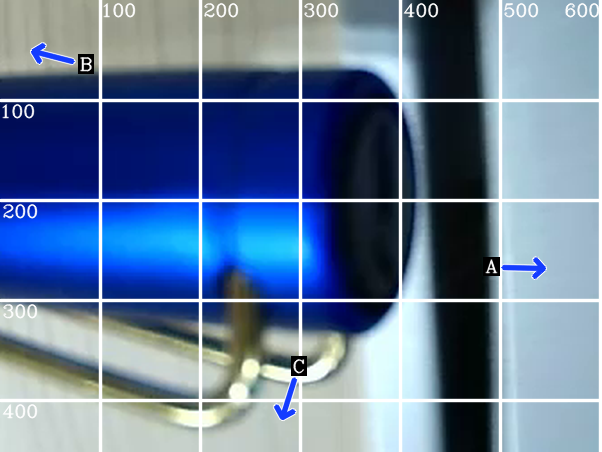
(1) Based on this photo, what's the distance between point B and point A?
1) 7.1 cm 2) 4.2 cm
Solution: 1) 7.1 cm
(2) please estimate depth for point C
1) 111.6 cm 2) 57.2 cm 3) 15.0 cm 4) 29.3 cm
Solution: 3) 15.0 cm
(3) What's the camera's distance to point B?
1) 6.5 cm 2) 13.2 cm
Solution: 2) 13.2 cm
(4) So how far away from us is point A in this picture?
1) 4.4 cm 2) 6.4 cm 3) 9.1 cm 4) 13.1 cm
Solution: 4) 13.1 cm
